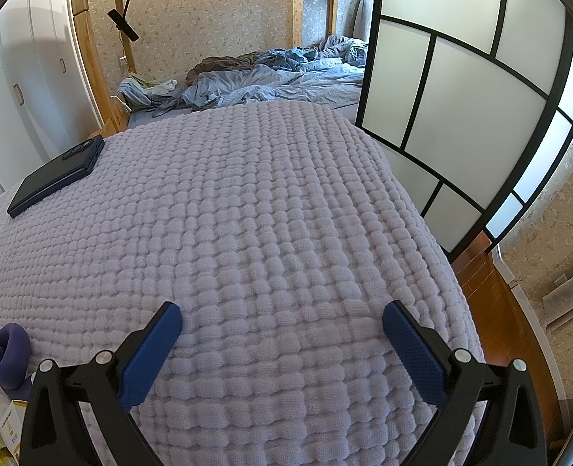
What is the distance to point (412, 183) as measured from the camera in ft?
3.14

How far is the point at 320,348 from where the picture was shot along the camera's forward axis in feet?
0.32

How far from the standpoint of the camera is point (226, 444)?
0.229 ft

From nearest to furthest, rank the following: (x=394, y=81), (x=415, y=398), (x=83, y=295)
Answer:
(x=415, y=398), (x=83, y=295), (x=394, y=81)

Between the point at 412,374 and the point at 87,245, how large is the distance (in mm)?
202

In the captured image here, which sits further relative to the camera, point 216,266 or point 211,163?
point 211,163

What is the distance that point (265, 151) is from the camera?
0.18 m

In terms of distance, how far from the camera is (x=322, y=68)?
4.477 feet

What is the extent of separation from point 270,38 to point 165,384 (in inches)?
109.70

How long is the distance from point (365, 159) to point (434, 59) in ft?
2.67

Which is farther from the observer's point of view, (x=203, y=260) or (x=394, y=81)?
(x=394, y=81)

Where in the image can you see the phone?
[56,177]

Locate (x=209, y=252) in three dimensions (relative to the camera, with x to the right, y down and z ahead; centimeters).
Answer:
(-4.1, 1.0, 12.7)

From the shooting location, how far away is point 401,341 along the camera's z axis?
83 millimetres

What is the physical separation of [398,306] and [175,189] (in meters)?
0.15

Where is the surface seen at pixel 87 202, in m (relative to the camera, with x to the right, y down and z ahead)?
(-0.170, -0.029, 0.157)

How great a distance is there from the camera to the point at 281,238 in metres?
0.13

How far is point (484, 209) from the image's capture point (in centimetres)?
69.6
